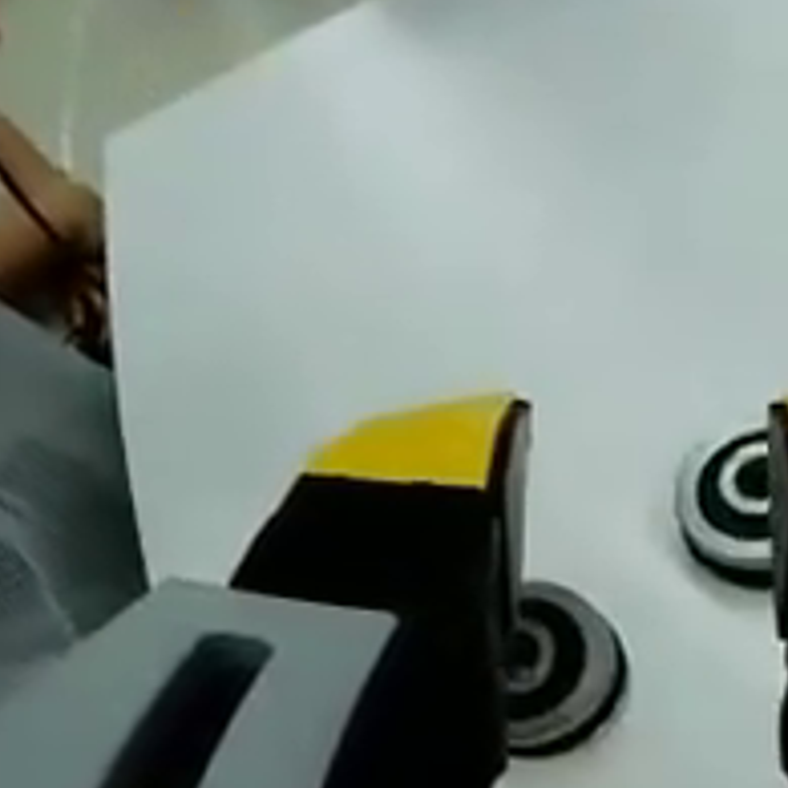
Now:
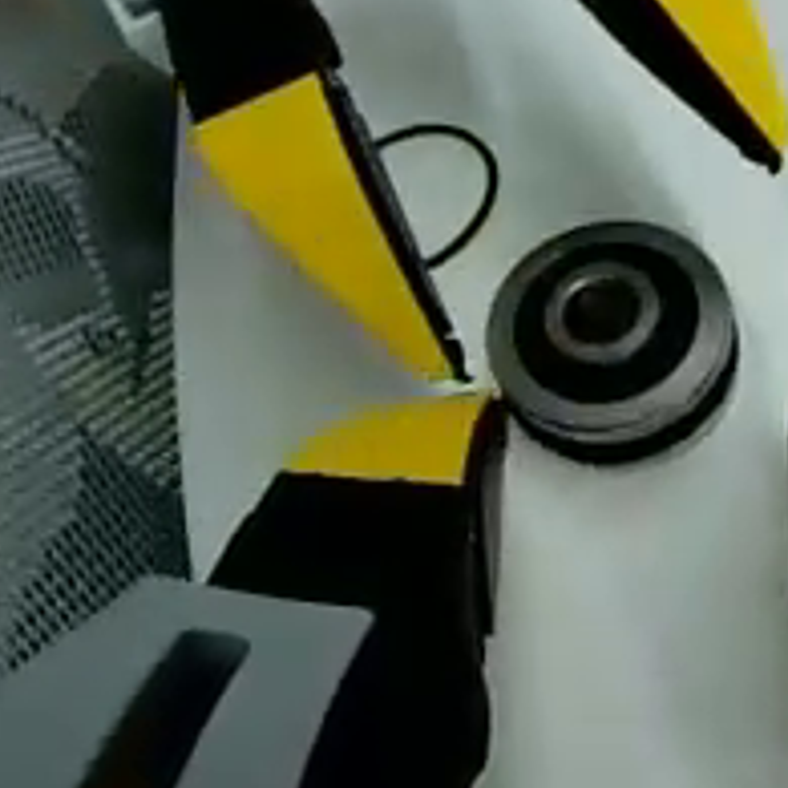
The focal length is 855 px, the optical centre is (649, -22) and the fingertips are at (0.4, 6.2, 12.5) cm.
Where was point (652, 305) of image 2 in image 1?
[549, 645]
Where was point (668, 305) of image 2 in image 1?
[561, 643]
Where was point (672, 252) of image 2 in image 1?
[559, 601]
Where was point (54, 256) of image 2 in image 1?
[15, 605]
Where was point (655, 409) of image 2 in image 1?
[566, 716]
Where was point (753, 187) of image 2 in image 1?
[619, 537]
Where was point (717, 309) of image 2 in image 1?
[599, 636]
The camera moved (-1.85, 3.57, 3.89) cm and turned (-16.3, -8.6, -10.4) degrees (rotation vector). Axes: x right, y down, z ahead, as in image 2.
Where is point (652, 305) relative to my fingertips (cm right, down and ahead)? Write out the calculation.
In image 1: (549, 645)
Lens distortion: too large to triangulate
Estimated depth ≈ 13.2 cm
Right of the camera ≈ 0.1 cm
Down from the camera ≈ 5.3 cm
Offset = (right, down, depth) − fingertips = (0.1, 5.3, 13.2) − (0.4, 6.2, 12.5) = (-0.3, -0.9, 0.7) cm
Between the fingers? maybe
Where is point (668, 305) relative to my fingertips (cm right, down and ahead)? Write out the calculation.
In image 1: (561, 643)
Lens distortion: too large to triangulate
Estimated depth ≈ 13.3 cm
Right of the camera ≈ 0.3 cm
Down from the camera ≈ 5.4 cm
Offset = (right, down, depth) − fingertips = (0.3, 5.4, 13.3) − (0.4, 6.2, 12.5) = (-0.1, -0.8, 0.8) cm
Between the fingers? maybe
